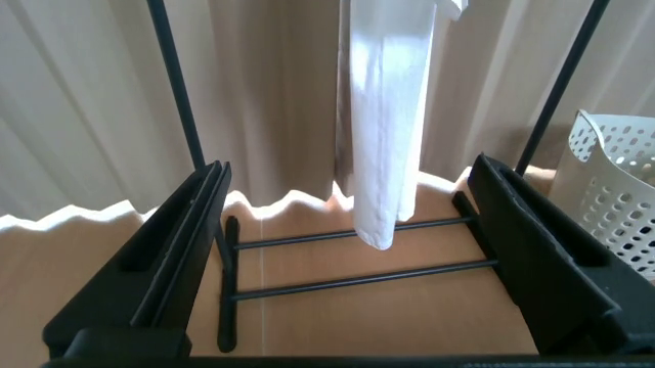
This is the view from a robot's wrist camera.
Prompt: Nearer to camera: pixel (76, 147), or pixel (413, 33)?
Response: Pixel (413, 33)

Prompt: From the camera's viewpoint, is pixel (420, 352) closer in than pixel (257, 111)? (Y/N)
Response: Y

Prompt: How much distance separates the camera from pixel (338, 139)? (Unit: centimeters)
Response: 100.9 centimeters

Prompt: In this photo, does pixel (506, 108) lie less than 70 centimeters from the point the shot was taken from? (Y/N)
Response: N

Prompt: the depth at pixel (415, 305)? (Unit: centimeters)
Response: 85.0 centimeters

